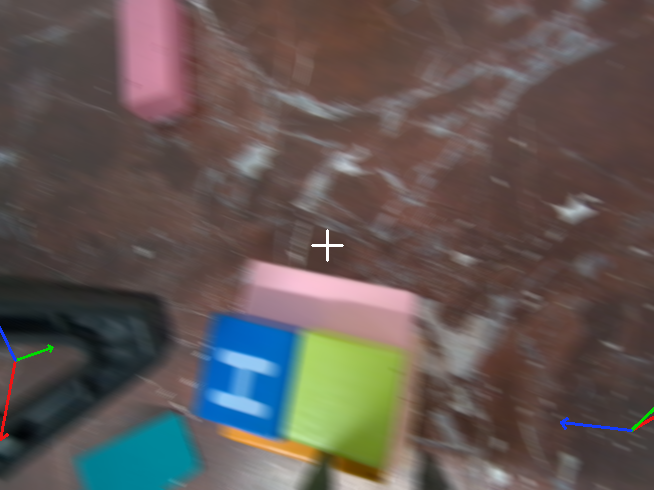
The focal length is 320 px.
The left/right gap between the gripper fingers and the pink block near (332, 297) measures 1.2 centimeters left.
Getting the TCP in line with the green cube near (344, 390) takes 0.7 centimeters left and 2.2 centimeters up.
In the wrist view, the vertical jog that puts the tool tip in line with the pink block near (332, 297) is 3.5 centimeters up.
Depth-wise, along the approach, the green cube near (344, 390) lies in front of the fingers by 0.5 centimeters.
